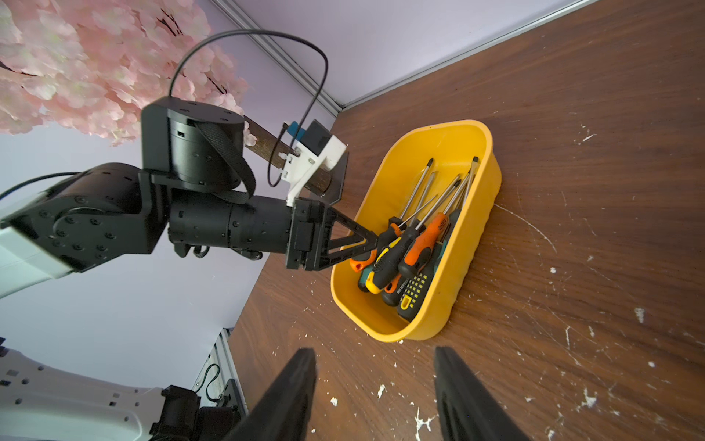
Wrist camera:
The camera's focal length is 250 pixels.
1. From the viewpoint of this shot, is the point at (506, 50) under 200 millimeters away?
No
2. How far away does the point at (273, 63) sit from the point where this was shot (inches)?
Its depth is about 28.1 inches.
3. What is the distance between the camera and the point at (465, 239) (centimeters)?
Its depth is about 24.9 centimeters.
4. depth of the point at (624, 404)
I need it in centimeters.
It's 16.5 centimeters away.
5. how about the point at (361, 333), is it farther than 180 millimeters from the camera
Yes
